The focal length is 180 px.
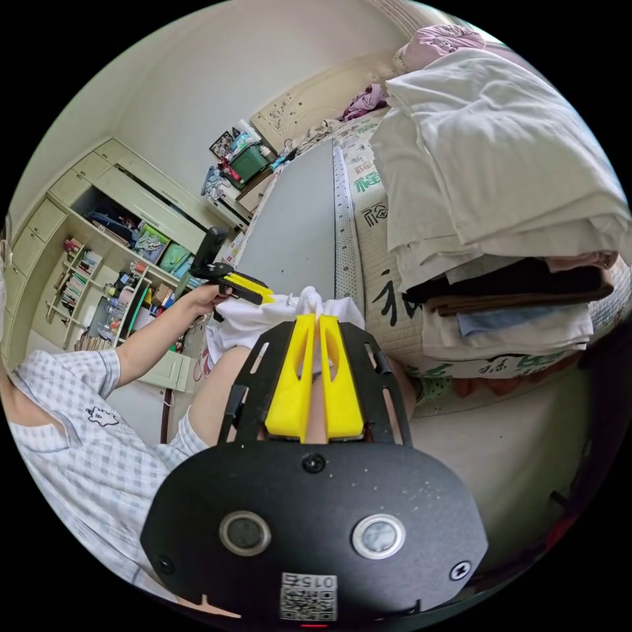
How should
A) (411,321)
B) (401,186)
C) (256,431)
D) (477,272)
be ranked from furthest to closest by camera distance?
(411,321), (401,186), (477,272), (256,431)

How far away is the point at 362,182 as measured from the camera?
55.8cm

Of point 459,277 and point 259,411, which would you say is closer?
point 259,411

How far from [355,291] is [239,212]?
259.5 cm

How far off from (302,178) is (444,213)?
1055mm

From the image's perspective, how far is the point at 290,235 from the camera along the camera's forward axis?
62.7cm

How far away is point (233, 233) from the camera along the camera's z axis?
2.96m

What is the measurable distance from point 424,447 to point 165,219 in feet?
12.06

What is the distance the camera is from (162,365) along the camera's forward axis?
6.011 feet

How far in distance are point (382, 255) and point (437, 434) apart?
739mm

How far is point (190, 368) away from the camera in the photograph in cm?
212.7

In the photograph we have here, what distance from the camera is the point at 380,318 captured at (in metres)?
0.33

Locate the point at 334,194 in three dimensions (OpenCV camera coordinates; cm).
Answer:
(6.5, -47.1, 60.4)

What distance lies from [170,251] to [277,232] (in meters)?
2.54

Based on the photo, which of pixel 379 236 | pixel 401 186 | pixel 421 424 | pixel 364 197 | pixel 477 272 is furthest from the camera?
pixel 421 424

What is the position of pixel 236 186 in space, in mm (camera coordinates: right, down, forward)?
(-1107, -1819, 2009)

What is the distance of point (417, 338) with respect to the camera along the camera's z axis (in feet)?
0.96

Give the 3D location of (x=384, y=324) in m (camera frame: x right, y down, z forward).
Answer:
(0.122, 0.009, 0.326)

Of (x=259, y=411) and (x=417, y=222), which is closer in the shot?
(x=259, y=411)

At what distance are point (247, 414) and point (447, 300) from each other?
286mm

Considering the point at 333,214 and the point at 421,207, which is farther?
the point at 333,214

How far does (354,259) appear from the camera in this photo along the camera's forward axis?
0.42m

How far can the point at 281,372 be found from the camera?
0.260 ft
